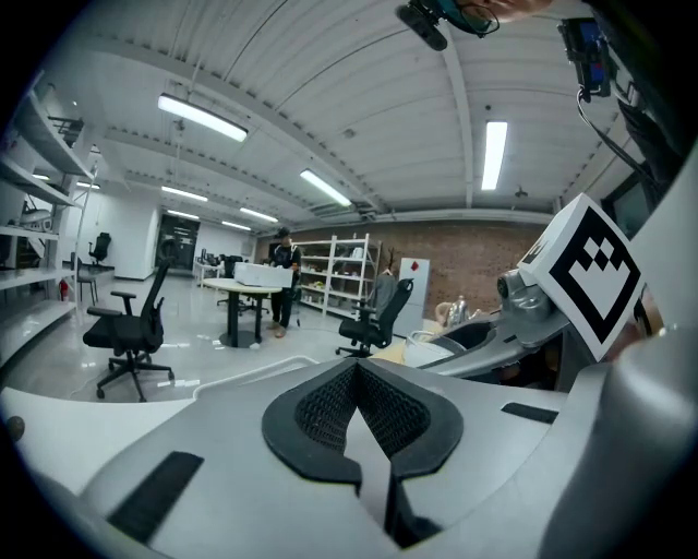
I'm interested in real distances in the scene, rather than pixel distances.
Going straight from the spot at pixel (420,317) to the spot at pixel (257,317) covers 255.4 centimeters.
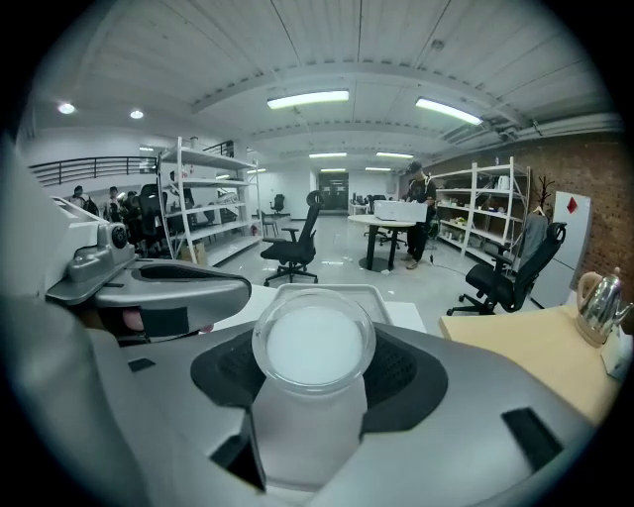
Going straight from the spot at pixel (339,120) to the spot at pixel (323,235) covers 290.7 centimeters.
